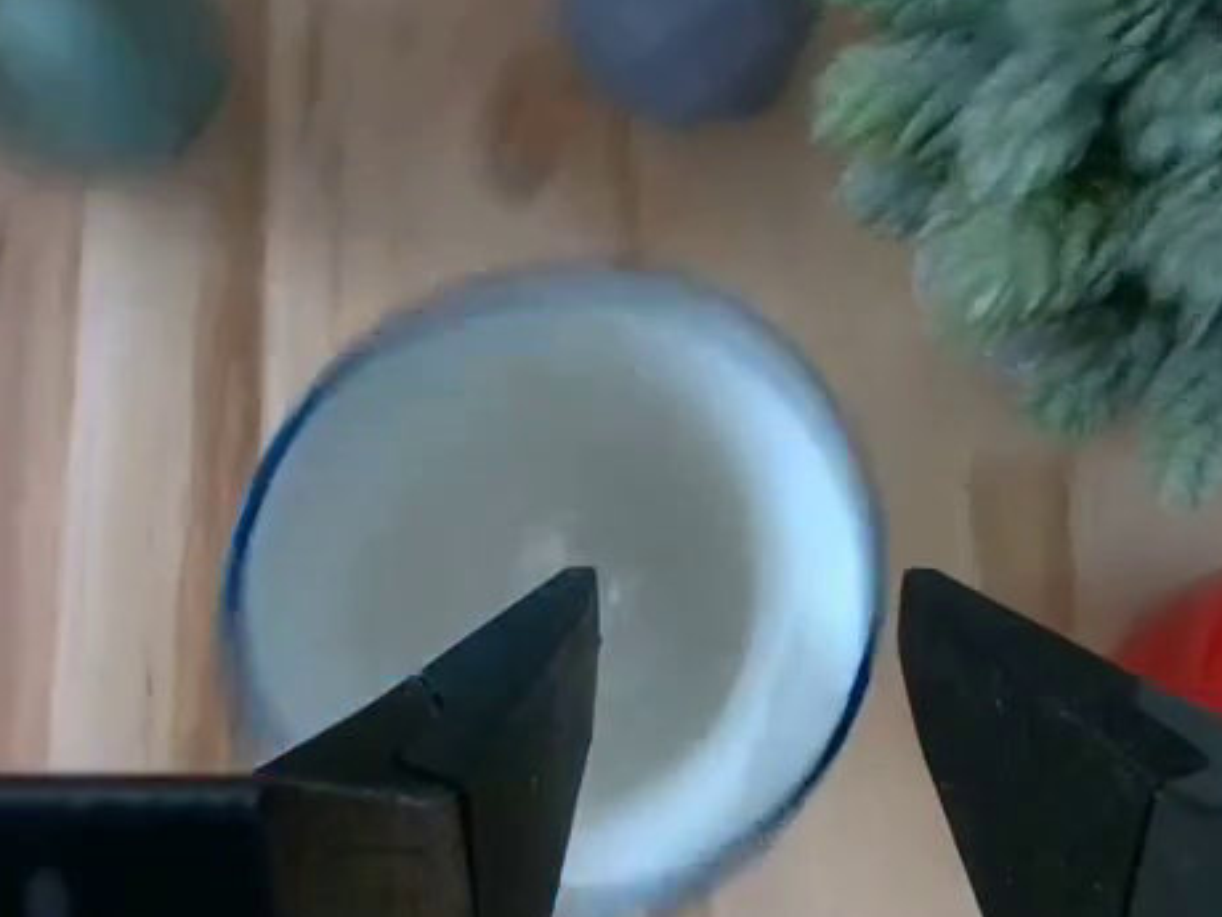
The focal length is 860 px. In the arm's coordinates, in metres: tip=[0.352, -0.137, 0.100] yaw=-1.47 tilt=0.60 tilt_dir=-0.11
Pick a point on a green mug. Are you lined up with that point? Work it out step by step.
Green mug: pixel (73, 62)
Going straight down, the gripper lands at: (748, 613)
Error right in the picture ≈ -0.111 m
Error up in the picture ≈ 0.095 m
Picture right, in the arm's axes = (cos(yaw), sin(yaw)) = (cos(-1.47), sin(-1.47)) = (0.101, -0.995)
Picture up, in the arm's axes = (-sin(yaw), cos(yaw)) = (0.995, 0.101)
Move = error right · picture right + error up · picture up = -0.111 · (0.101, -0.995) + 0.095 · (0.995, 0.101) = (0.083, 0.120) m
Goal = tip + move = (0.352, -0.137) + (0.083, 0.120) = (0.435, -0.017) m
Distance to move = √(0.083² + 0.120²) = 0.146 m
Lined up (within 0.02 m)? 0.146 ≥ 0.02, so no
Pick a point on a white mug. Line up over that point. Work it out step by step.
White mug: pixel (575, 421)
Going straight down, the gripper lands at: (748, 613)
Error right in the picture ≈ -0.023 m
Error up in the picture ≈ 0.026 m
Picture right, in the arm's axes = (cos(yaw), sin(yaw)) = (cos(-1.47), sin(-1.47)) = (0.101, -0.995)
Picture up, in the arm's axes = (-sin(yaw), cos(yaw)) = (0.995, 0.101)
Move = error right · picture right + error up · picture up = -0.023 · (0.101, -0.995) + 0.026 · (0.995, 0.101) = (0.024, 0.026) m
Goal = tip + move = (0.352, -0.137) + (0.024, 0.026) = (0.376, -0.111) m
Distance to move = √(0.024² + 0.026²) = 0.035 m
Lined up to begin with (within 0.02 m)? 0.035 ≥ 0.02, so no
